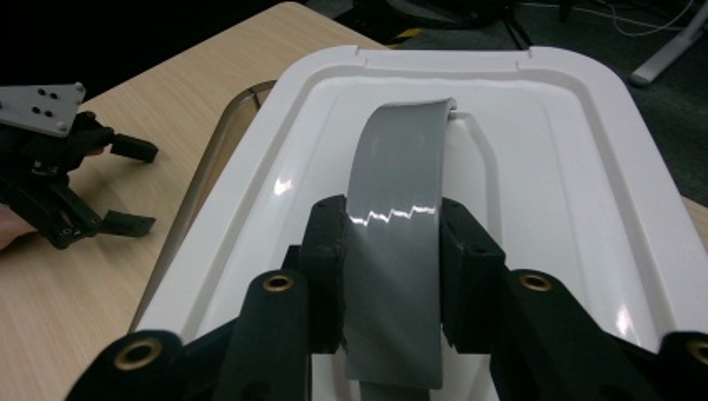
- does the camera sit more than 21 cm from the spot at pixel (116, 299)
- yes
- what is distance of the spot at pixel (161, 213) to the camera
I need it in centimetres. Roughly is fine. Answer in a sentence.
- From where the picture was taken, the spot at pixel (161, 213) is about 36 cm away.
- Next, the distance between the spot at pixel (162, 76) and the spot at pixel (244, 50). I need it in centimetres. Roughly is fine. Answer in a sentence.
- The actual distance between the spot at pixel (162, 76) and the spot at pixel (244, 50) is close to 11 cm.
- Does the gap between the lens and the spot at pixel (244, 50) exceed 20 cm?
- yes
- Give me the depth of the spot at pixel (141, 229). I need it in centimetres. Roughly is fine. Answer in a sentence.
- Relative to the camera, the spot at pixel (141, 229) sits at a depth of 32 cm.
- Can you see whether the spot at pixel (34, 131) or the spot at pixel (162, 76) is farther from the camera? Answer in a sentence.
- As for the spot at pixel (34, 131) and the spot at pixel (162, 76), the farther away is the spot at pixel (162, 76).
